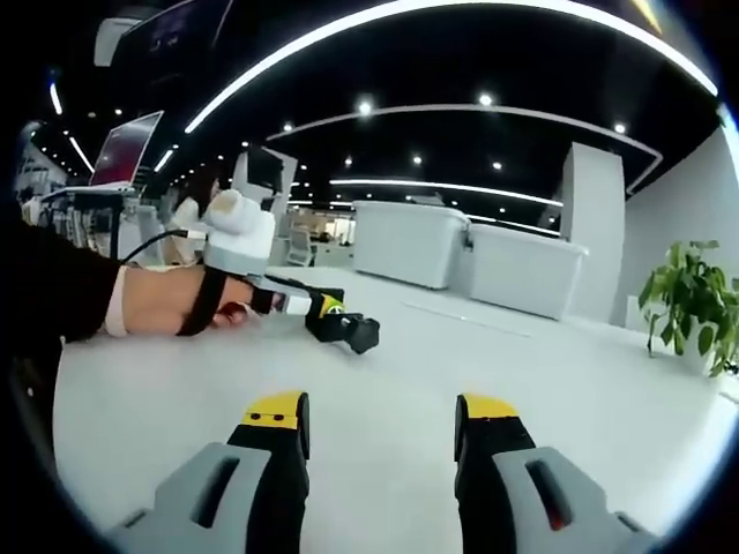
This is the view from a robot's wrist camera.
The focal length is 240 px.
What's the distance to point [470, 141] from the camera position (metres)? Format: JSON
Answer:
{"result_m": 3.3}
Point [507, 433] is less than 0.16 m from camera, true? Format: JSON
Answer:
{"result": true}
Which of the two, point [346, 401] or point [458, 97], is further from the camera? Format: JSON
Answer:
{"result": "point [458, 97]"}
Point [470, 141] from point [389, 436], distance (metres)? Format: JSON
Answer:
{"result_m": 4.2}
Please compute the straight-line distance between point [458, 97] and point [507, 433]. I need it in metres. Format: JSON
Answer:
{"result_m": 3.3}
